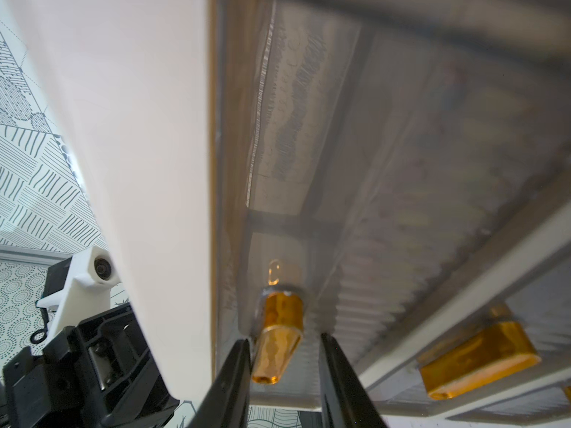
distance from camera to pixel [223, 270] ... 0.070m
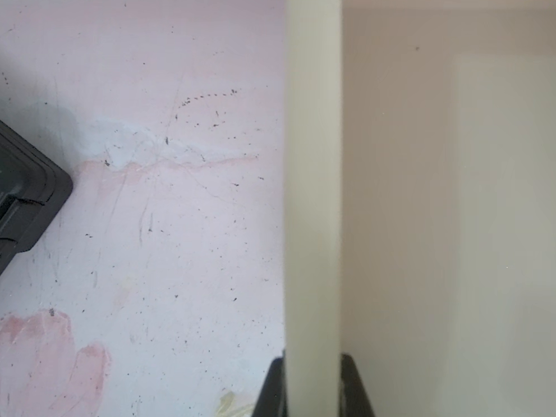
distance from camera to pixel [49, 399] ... 0.351m
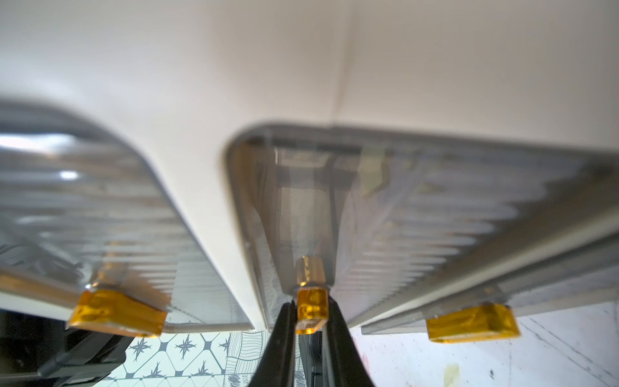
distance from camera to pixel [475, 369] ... 0.161m
